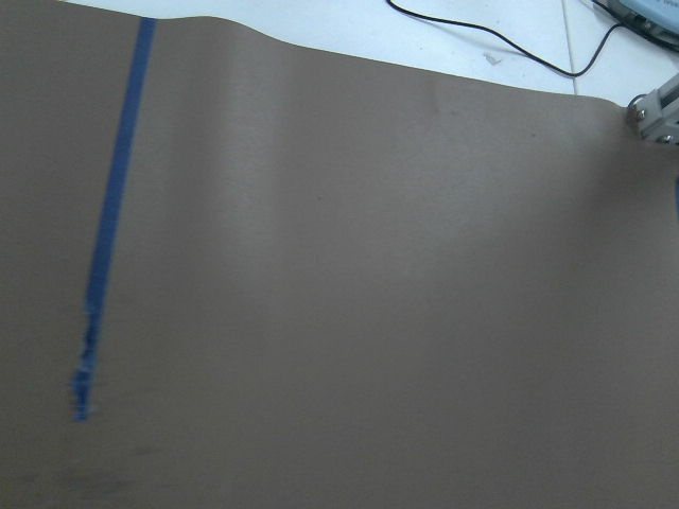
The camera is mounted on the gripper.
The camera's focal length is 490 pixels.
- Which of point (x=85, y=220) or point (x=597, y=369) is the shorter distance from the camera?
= point (x=85, y=220)
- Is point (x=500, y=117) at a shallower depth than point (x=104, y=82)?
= No.
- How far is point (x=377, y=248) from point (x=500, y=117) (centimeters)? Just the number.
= 15.7
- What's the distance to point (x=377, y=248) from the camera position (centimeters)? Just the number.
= 31.6
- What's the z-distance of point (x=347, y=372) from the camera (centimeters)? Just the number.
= 28.6
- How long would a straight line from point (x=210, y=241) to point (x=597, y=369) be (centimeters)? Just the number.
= 26.4
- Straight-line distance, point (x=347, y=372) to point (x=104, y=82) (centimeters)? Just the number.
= 23.5
